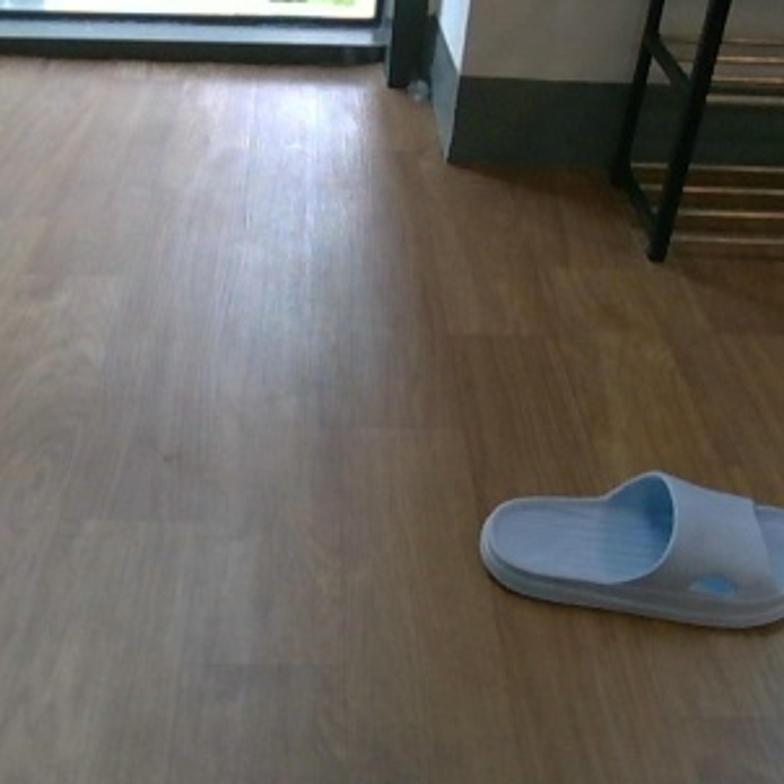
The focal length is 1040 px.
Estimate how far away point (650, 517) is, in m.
0.76
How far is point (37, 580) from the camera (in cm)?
72.9
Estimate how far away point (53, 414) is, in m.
0.88
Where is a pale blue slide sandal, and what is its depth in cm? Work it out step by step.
Location: (671, 549)
Edges: (639, 613), (661, 474)
Size in the image = sqrt((661 - 639)^2 + (613 - 474)^2) = 141 px
Physical size ≈ 10.2 cm
Depth = focal length * physical size / size in the image = 1040 * 10.2 / 141 = 75.2 cm
